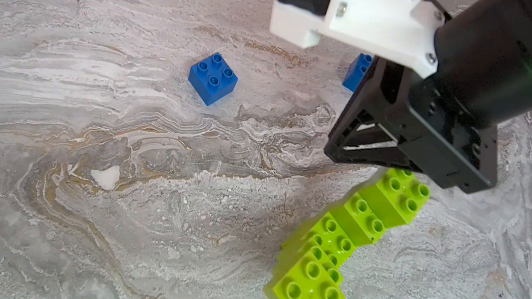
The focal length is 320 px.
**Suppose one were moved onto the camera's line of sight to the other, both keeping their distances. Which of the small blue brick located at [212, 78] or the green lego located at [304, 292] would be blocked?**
the small blue brick

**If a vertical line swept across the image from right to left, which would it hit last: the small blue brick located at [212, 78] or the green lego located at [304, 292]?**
the small blue brick

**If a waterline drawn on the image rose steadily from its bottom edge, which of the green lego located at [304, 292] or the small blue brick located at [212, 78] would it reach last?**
the small blue brick

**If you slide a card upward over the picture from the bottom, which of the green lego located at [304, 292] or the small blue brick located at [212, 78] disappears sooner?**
the green lego

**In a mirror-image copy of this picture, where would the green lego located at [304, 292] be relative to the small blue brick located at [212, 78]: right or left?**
left

